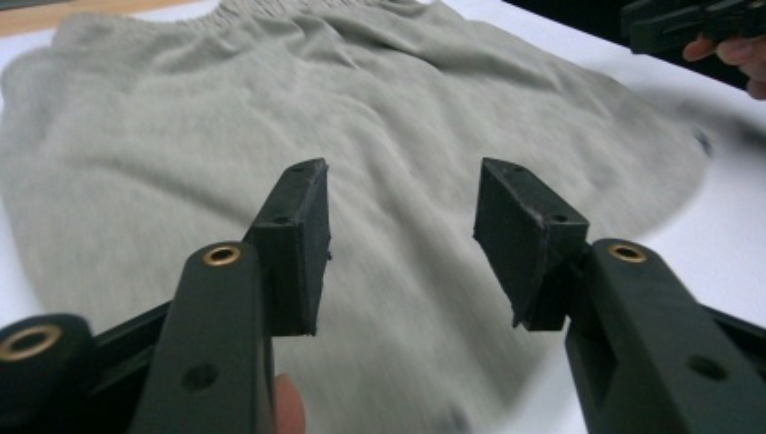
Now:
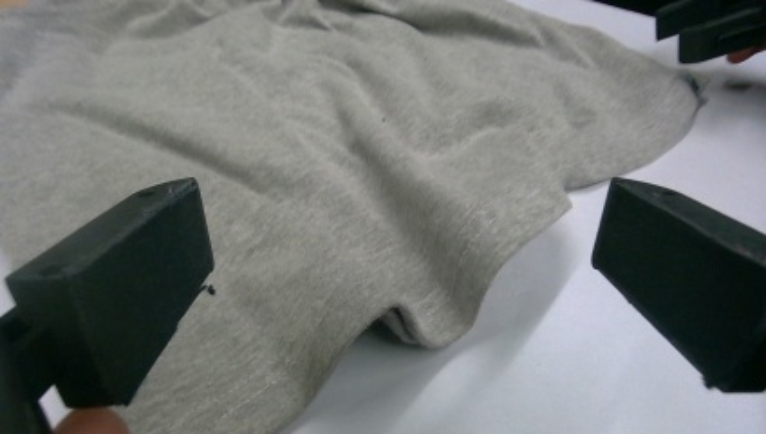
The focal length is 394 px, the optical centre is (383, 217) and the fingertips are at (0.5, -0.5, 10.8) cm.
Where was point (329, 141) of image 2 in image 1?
[362, 199]
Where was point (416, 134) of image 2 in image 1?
[446, 192]
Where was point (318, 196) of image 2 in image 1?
[360, 265]
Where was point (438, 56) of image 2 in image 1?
[460, 101]
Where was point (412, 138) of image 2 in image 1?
[443, 197]
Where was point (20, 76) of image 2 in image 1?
[54, 123]
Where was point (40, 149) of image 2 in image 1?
[82, 209]
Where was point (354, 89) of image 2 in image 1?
[382, 137]
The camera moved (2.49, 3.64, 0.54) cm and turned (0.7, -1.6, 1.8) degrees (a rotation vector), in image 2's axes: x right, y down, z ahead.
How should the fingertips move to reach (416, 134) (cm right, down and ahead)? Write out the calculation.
In image 1: (446, 192)
Lens distortion: small
Corrected for the turn = (446, 192) rotated by (-0.7, 1.6, -1.8) degrees = (457, 195)
Shift in y = 195 - 134 = 61 px
Pixels from centre = 195 - 217 = -22 px
Depth = (focal length × move down - pixels from centre × move ahead) / shift = (394 × 3.64 - (-22) × 0.54) / 61 = (1434.16 - (-11.88)) / 61 = 1446.04 / 61 = 23.7 cm
Right of the camera = (x - centre x) × depth / focal length = (416 - 383) × 23.7 / 394 = 2.0 cm
Down from the camera = (y - centre y) × depth / focal length = (134 - 217) × 23.7 / 394 = -5.0 cm
Offset = (right, down, depth) - fingertips = (2.0, -5.0, 23.7) - (0.5, -0.5, 10.8) = (1.5, -4.5, 12.9) cm
Between the fingers? no
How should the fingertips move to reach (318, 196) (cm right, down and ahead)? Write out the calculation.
In image 1: (360, 265)
Lens distortion: small
Corrected for the turn = (360, 265) rotated by (-0.7, 1.6, -1.8) degrees = (373, 270)
Shift in y = 270 - 196 = 74 px
Pixels from centre = 270 - 217 = 53 px
Depth = (focal length × move down - pixels from centre × move ahead) / shift = (394 × 3.64 - 53 × 0.54) / 74 = (1434.16 - 28.62) / 74 = 1405.54 / 74 = 19.0 cm
Right of the camera = (x - centre x) × depth / focal length = (318 - 383) × 19.0 / 394 = -3.1 cm
Down from the camera = (y - centre y) × depth / focal length = (196 - 217) × 19.0 / 394 = -1.0 cm
Offset = (right, down, depth) - fingertips = (-3.1, -1.0, 19.0) - (0.5, -0.5, 10.8) = (-3.6, -0.5, 8.2) cm
Between the fingers? no
